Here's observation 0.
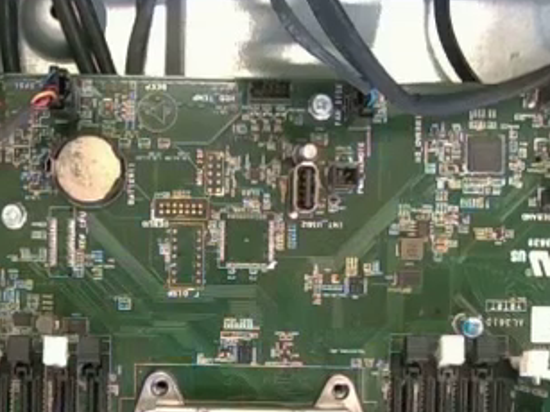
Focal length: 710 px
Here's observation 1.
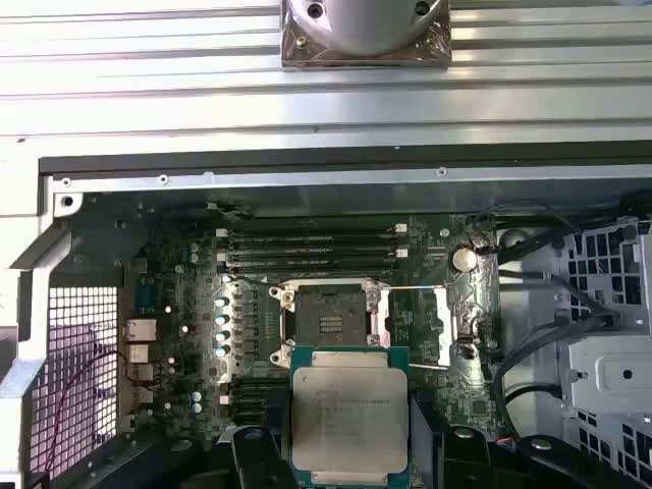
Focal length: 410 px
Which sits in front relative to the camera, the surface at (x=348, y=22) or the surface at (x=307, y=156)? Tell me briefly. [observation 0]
The surface at (x=348, y=22), it seems.
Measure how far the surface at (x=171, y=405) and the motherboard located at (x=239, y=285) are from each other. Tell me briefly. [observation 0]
Somewhere around 4.2 centimeters.
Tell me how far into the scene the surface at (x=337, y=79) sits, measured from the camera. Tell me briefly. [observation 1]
37.8 centimeters from the camera.
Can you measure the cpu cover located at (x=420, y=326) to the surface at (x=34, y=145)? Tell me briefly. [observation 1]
39.1 centimeters or so.
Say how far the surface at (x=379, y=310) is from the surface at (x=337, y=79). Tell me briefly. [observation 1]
Around 21.6 centimeters, point to point.
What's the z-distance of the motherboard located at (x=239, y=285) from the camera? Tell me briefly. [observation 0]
21.9 centimeters from the camera.
